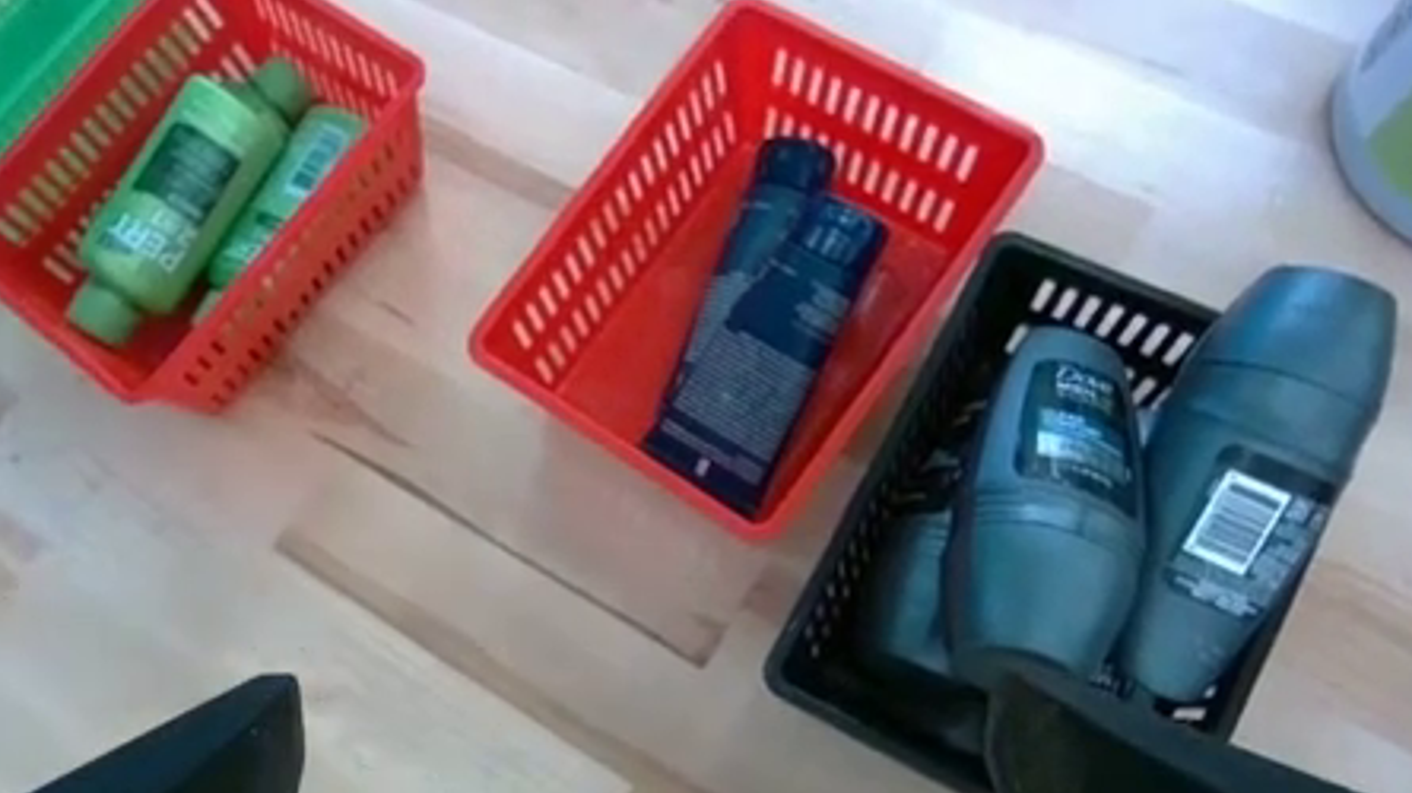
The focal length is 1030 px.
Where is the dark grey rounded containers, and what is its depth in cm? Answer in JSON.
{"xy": [1055, 534], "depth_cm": 24.3}
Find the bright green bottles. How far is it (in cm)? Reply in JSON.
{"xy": [172, 185], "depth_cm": 36.1}
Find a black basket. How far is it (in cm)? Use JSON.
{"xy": [858, 553], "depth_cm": 30.5}
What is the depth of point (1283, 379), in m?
0.248
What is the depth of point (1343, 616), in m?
0.310
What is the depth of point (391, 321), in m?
0.387
